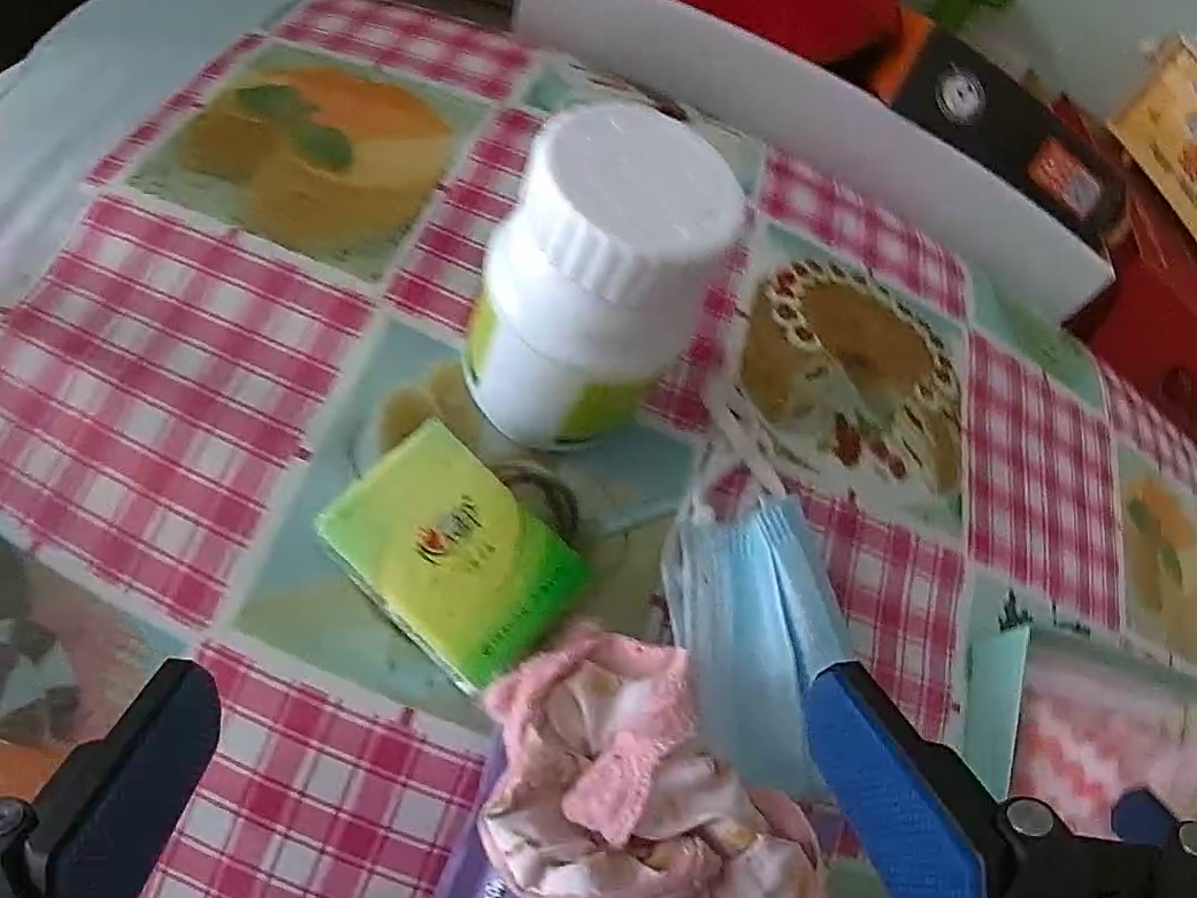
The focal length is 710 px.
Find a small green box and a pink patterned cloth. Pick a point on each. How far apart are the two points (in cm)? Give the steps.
Small green box: pixel (431, 536), depth: about 18.0 cm
Pink patterned cloth: pixel (611, 821), depth: about 13.1 cm
Offset in the image plane: about 6.8 cm
Depth offset = 18.0 - 13.1 = 4.9 cm
Straight-line distance = sqrt(offset in the image plane^2 + depth offset^2) = sqrt(6.8^2 + 4.9^2) = 8.4 cm
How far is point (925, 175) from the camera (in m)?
0.321
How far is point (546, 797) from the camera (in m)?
0.142
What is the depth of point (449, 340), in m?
0.232
